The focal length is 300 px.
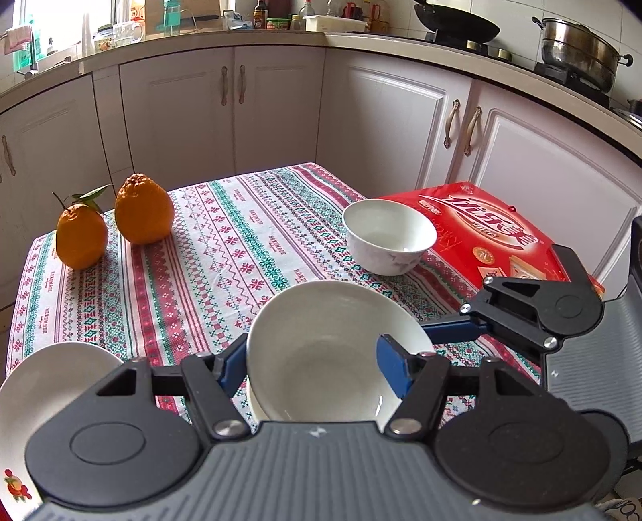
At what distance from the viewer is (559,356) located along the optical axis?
0.10 m

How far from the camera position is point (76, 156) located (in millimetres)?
669

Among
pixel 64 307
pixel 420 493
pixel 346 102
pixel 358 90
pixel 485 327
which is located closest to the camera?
pixel 420 493

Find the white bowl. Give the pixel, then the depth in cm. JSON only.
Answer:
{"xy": [321, 353], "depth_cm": 17.2}

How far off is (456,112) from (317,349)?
2.521ft

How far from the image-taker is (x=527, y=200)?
60.4 cm

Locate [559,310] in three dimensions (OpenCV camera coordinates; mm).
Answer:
(134, 23, 124)

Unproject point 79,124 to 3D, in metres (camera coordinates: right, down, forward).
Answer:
(-0.732, -0.447, 0.615)

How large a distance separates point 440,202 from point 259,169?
82.7 centimetres

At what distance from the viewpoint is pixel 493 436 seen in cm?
4.9

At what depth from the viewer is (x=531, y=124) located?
1.686ft

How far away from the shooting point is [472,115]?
63.7 cm

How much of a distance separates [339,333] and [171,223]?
0.959ft

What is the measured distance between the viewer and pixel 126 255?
335mm

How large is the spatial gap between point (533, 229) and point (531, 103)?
0.31 meters

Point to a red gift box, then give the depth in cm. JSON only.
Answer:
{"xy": [489, 233], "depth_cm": 47.4}

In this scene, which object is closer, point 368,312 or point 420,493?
point 420,493

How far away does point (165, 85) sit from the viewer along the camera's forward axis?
28.54 inches

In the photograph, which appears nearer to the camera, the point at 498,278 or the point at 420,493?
the point at 420,493
